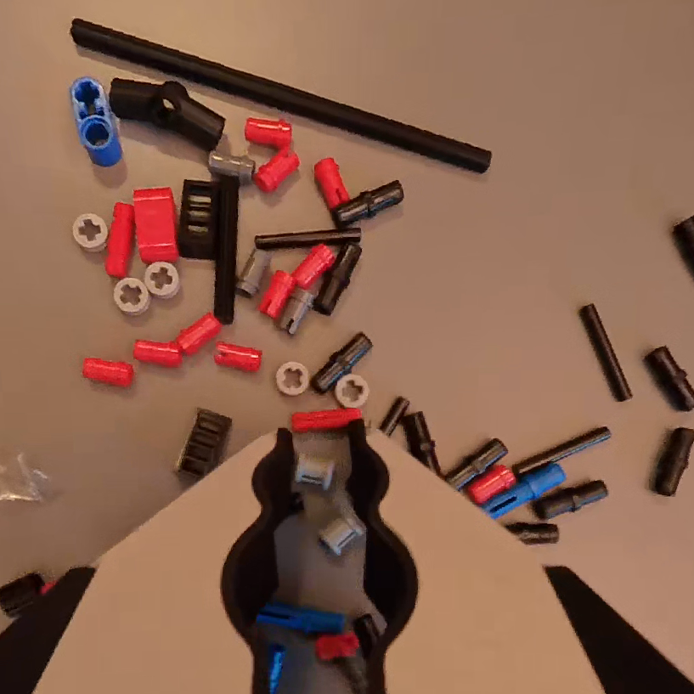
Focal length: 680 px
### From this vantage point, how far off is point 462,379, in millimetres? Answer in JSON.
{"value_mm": 162}

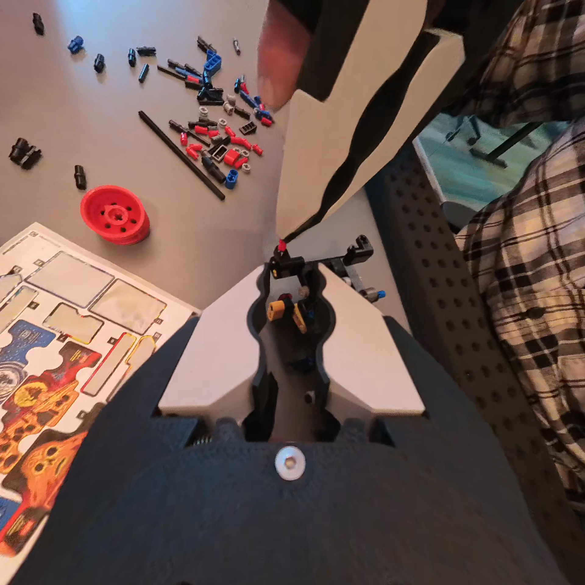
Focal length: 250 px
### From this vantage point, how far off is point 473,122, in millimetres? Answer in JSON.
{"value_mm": 2577}

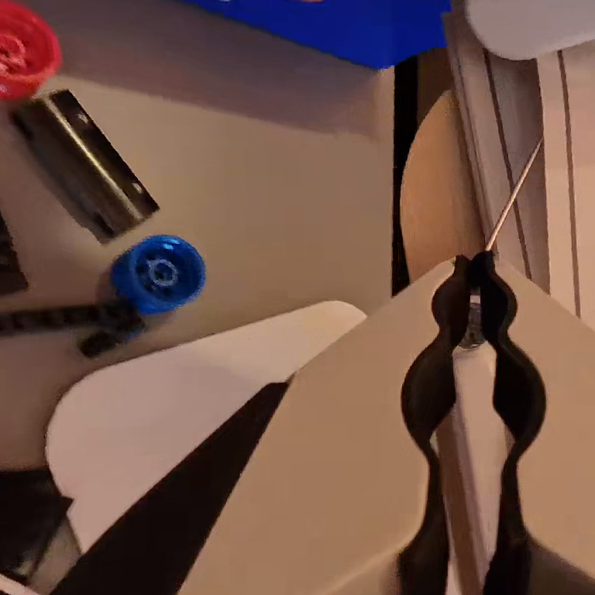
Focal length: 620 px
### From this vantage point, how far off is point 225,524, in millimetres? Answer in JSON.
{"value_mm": 76}

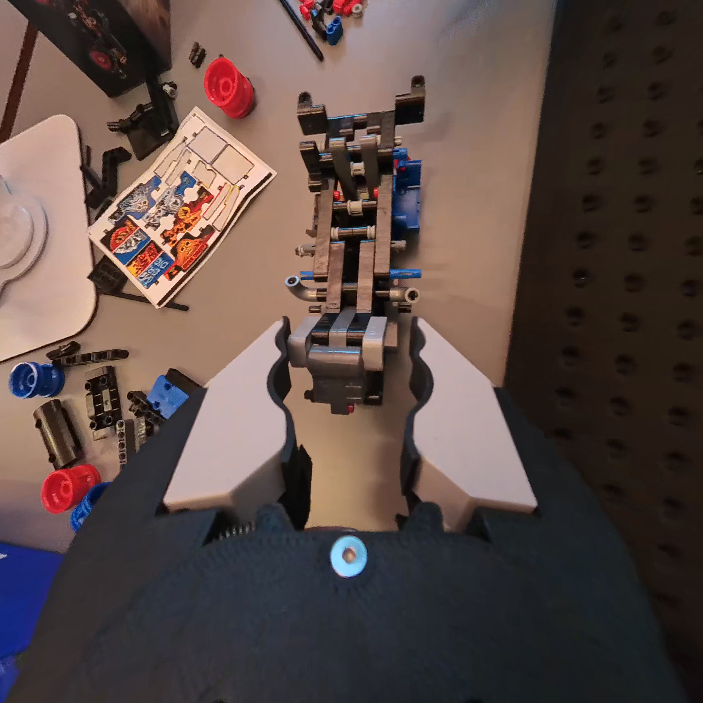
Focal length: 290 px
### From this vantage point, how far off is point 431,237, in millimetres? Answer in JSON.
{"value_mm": 200}

